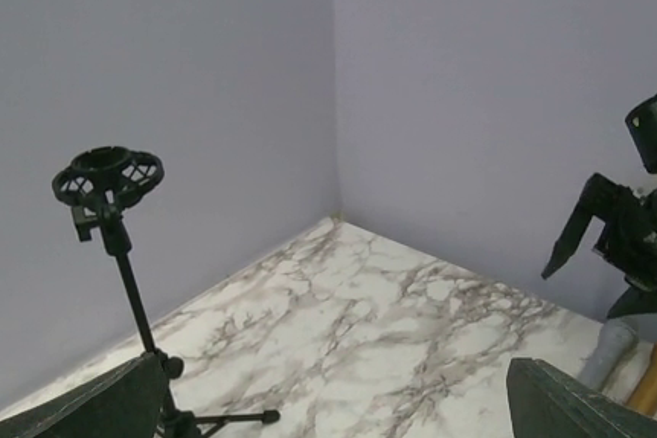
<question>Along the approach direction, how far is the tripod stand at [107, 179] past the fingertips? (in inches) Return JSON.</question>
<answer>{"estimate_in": 12.5}</answer>
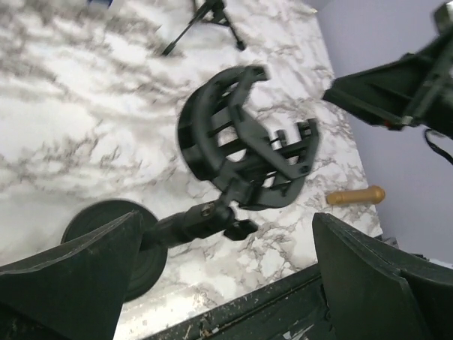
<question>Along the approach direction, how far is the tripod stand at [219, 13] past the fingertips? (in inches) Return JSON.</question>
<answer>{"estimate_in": 17.0}</answer>
